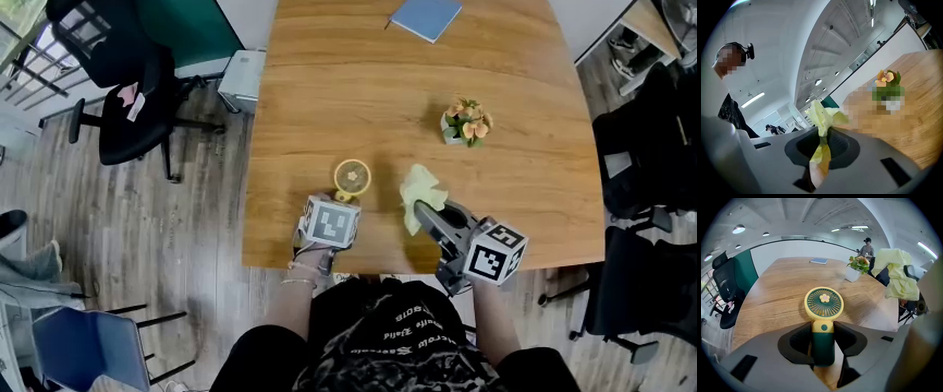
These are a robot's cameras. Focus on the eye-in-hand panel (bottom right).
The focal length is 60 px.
Q: How far away from the viewer does the fan @ x=824, y=304 sit? Give it in cm.
A: Around 10.4 cm.
Q: How far is it from pixel x=855, y=331 over to the fan @ x=824, y=304? Give it in cm.
A: About 6.5 cm.
Q: So how far away from us is pixel x=814, y=316 in this picture? Give it in cm.
A: Roughly 9.2 cm.
Q: Give me the range from the camera to pixel x=856, y=323. Give it in cm.
A: Roughly 12.4 cm.
Q: I'm wondering how far pixel x=804, y=259 is from pixel x=856, y=323. Give it in cm.
A: It comes to 65.2 cm.
Q: What's the spatial distance between pixel x=781, y=316 and pixel x=830, y=250? Give it in cm.
A: About 97.9 cm.
Q: Does pixel x=781, y=316 or pixel x=855, y=331 sit farther from the camera?
A: Probably pixel x=781, y=316.
